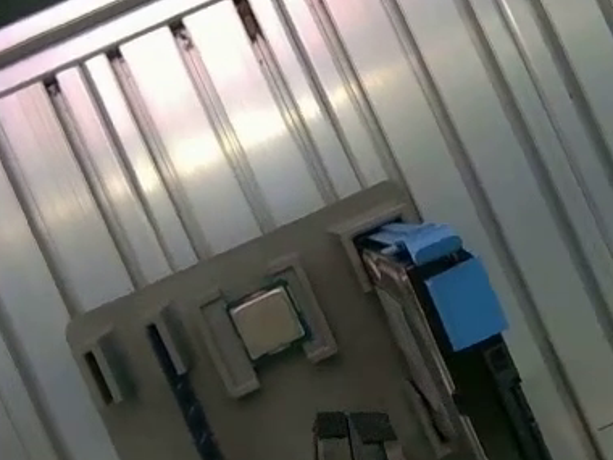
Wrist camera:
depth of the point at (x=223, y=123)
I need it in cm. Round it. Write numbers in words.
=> thirty-seven centimetres
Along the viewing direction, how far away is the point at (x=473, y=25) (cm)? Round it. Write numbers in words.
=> thirty-eight centimetres
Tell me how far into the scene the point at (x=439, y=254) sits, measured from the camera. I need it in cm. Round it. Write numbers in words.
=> twenty-one centimetres
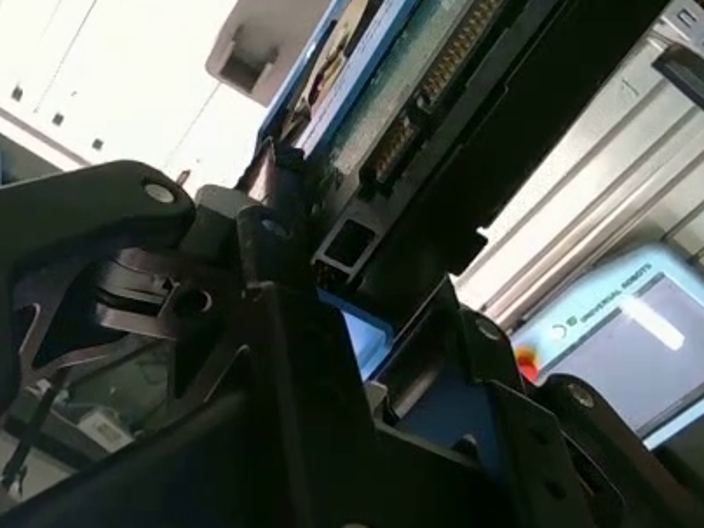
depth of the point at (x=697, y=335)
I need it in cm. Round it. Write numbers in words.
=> sixty-nine centimetres
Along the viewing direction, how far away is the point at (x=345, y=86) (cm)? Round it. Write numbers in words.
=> fifteen centimetres
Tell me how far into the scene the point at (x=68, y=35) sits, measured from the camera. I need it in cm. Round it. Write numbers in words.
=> fifty-six centimetres
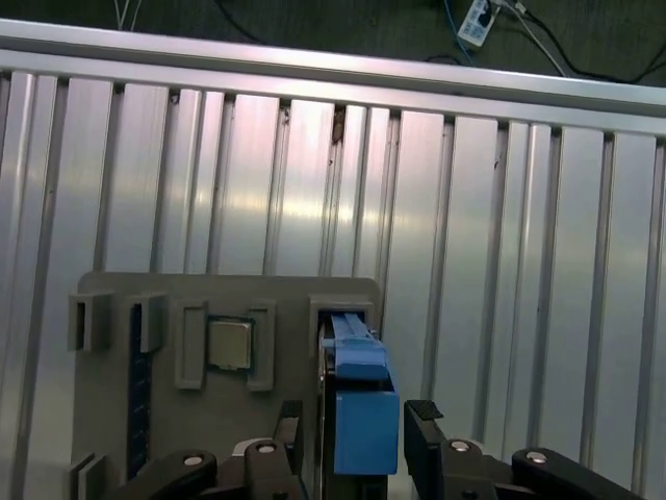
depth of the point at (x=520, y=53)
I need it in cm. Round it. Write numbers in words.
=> one hundred seventeen centimetres
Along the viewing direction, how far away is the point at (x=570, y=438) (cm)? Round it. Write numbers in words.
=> twenty-nine centimetres
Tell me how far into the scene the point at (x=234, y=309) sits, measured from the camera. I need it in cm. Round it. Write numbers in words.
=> twenty-eight centimetres
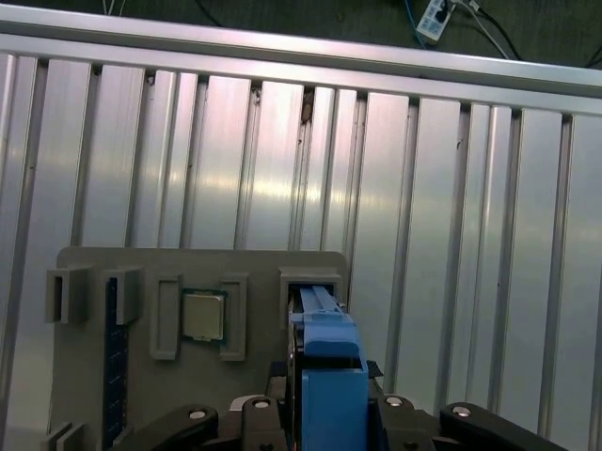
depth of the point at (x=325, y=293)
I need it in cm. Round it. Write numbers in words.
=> twenty-one centimetres
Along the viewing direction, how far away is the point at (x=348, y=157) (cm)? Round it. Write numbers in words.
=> twenty-eight centimetres
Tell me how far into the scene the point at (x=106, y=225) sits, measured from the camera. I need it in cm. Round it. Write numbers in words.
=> twenty-seven centimetres
